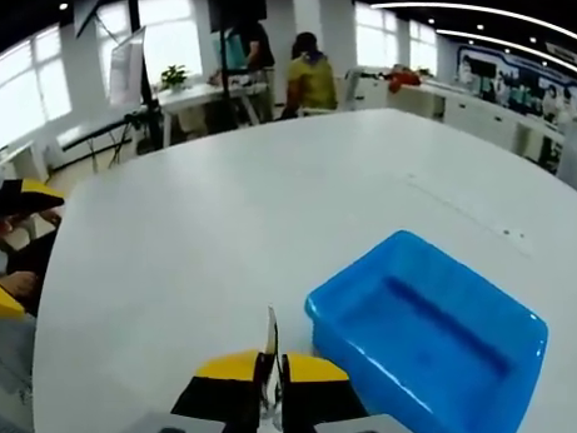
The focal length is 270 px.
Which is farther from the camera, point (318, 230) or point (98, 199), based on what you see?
point (98, 199)

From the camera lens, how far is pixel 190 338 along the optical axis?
0.19 metres

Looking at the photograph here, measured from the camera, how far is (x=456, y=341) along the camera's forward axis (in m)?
0.17

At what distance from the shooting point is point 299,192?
1.291 feet

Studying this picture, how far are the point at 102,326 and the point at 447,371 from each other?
0.31m

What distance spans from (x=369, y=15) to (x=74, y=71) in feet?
18.04

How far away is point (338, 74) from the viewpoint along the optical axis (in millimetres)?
3528

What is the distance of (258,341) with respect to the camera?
19.2 centimetres

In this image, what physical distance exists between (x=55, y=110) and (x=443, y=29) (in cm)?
820.3

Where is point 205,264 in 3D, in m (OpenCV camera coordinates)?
(-0.087, 0.051, 0.267)

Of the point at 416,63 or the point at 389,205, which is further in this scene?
the point at 416,63

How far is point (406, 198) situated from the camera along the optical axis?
1.217ft

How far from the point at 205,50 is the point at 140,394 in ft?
15.23

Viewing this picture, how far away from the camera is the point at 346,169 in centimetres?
46.0

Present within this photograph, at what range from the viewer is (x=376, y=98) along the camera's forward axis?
2839 mm

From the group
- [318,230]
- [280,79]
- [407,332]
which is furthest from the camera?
[280,79]

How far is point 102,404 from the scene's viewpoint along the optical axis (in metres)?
0.13

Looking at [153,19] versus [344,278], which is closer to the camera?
[344,278]

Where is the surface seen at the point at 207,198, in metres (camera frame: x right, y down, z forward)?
(-0.123, -0.028, 0.386)

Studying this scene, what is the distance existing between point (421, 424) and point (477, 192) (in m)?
0.42

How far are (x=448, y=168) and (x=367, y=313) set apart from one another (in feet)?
1.37

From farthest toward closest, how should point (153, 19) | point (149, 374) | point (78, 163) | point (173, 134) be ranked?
point (78, 163) > point (153, 19) > point (173, 134) > point (149, 374)

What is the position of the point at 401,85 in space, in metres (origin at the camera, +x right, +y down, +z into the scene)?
(1.275, -1.452, 2.493)
